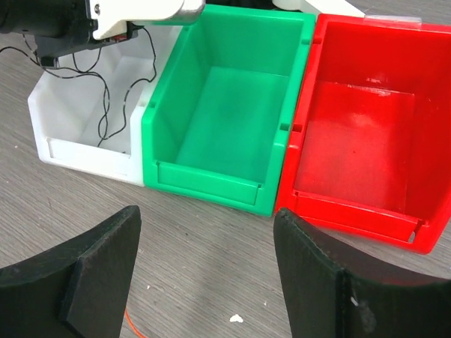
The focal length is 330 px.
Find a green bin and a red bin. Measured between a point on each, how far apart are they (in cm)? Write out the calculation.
Green bin: at (222, 103), depth ~ 36.0 cm
Red bin: at (377, 172), depth ~ 30.1 cm
Difference across the image ~ 16.2 cm
Depth difference = 36.0 - 30.1 = 5.9 cm
Straight-line distance = sqrt(difference across the image**2 + depth difference**2) = sqrt(16.2**2 + 5.9**2) = 17.2 cm
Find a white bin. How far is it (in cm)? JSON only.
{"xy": [66, 100], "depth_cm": 33.6}
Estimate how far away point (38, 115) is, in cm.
30.8
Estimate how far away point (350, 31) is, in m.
0.287
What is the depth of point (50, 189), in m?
0.354
